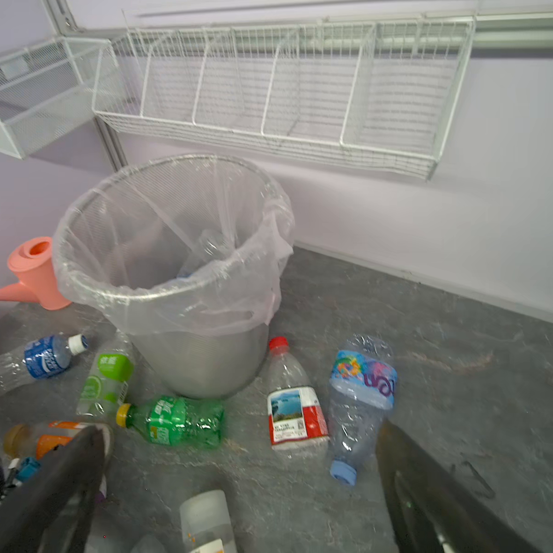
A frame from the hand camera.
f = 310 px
**Question:** how far is the red-capped bottle at [295, 411] off the gripper centerline, left or right? I need it in millimetres. Reply in plain English.
**Answer:** I'd say 79 mm right.

**Question:** I need to know whether the colourful-labelled bottle at [360, 383] is less than 200 mm from the hand's fingertips. Answer yes or no.
**Answer:** no

**Question:** Report the depth value at the red-capped bottle at [295, 411]. I need it in millimetres. Reply in plain English.
**Answer:** That's 438 mm.

